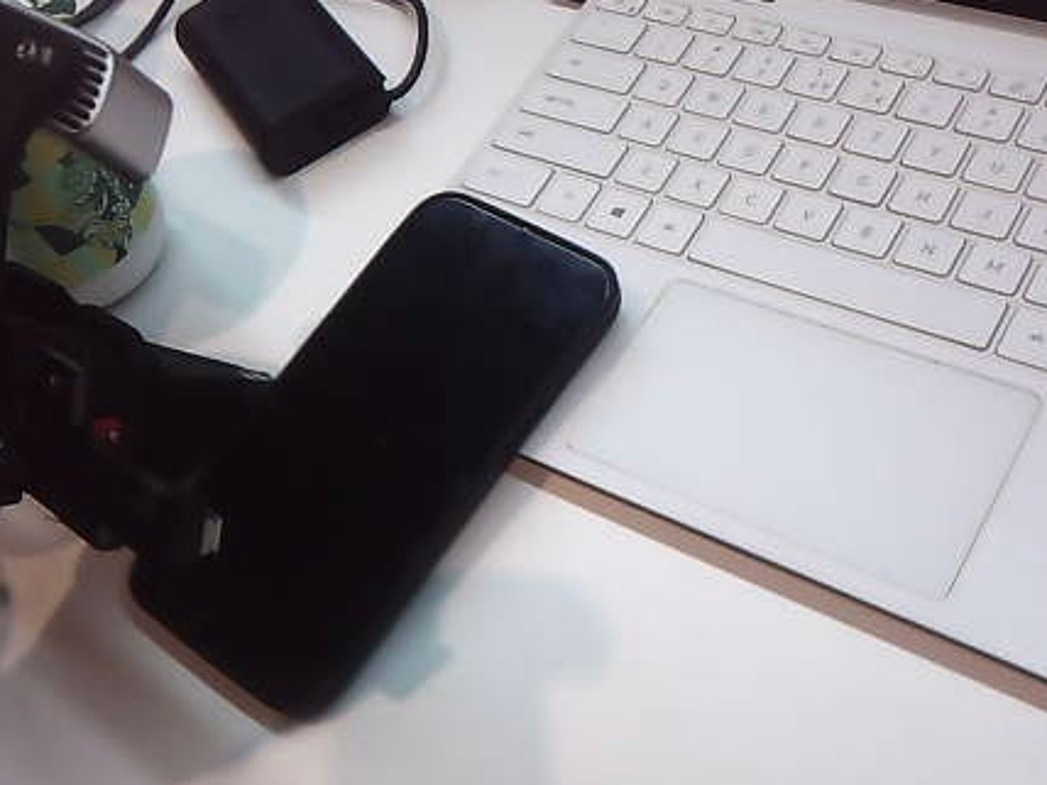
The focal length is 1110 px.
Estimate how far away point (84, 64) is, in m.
0.24
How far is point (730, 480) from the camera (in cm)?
31.1
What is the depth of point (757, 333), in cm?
33.2
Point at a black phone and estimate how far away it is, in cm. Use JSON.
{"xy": [404, 414], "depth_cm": 33.2}
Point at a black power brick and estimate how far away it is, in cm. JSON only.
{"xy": [284, 64], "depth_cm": 41.6}
